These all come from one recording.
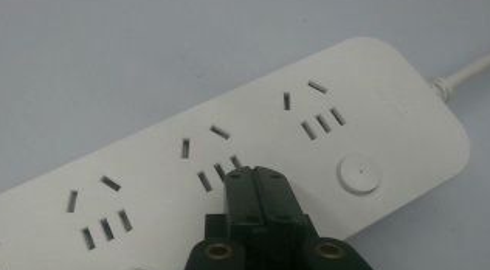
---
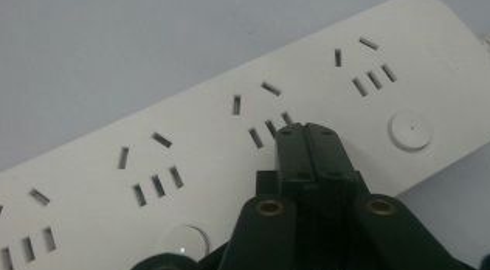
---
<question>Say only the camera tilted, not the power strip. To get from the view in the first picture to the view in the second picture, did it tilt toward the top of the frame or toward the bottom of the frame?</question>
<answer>Toward the bottom of the frame.</answer>
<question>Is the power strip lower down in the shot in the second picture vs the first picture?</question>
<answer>No.</answer>
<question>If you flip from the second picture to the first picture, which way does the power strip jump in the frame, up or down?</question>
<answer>Down.</answer>
